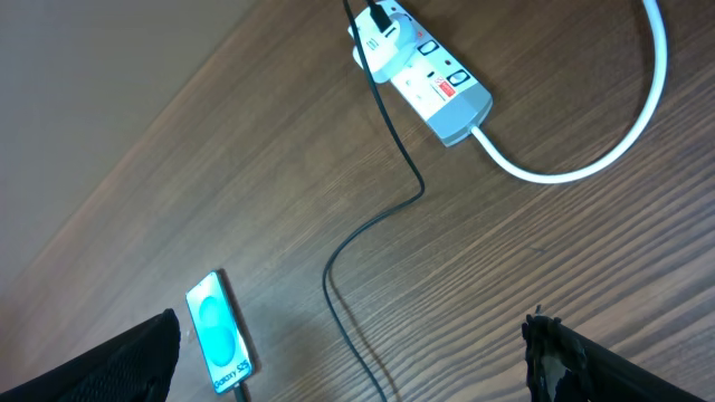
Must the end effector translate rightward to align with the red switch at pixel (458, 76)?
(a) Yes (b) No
(a) Yes
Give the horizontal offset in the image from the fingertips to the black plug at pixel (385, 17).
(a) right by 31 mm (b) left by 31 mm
(a) right by 31 mm
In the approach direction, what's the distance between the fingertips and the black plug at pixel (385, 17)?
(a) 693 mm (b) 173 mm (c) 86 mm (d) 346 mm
(d) 346 mm
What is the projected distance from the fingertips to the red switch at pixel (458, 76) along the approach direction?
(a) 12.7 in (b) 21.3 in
(a) 12.7 in
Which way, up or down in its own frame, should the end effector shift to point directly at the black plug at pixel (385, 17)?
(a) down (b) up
(b) up
